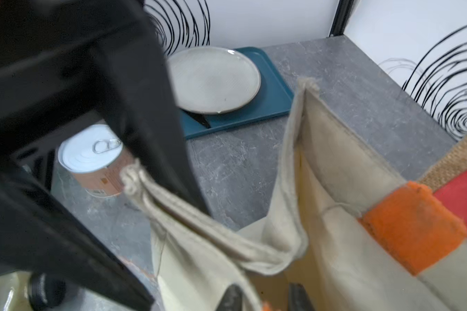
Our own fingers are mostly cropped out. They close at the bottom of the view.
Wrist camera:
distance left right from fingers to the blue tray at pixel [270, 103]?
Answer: 0.6 cm right.
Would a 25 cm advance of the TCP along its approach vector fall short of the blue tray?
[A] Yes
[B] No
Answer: A
